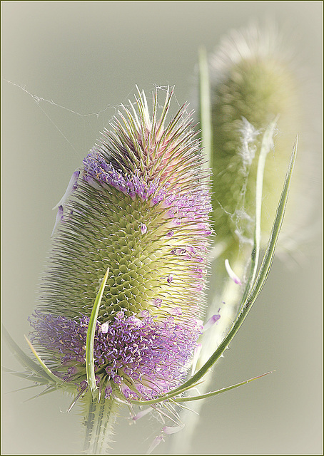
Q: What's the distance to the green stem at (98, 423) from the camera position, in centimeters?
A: 13.6 centimeters.
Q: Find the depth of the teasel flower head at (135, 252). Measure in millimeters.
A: 136 millimeters.
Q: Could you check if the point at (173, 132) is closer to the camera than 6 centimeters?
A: No.
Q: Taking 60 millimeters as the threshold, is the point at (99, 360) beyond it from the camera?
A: Yes.
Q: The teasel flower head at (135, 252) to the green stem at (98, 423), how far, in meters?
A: 0.040 meters.
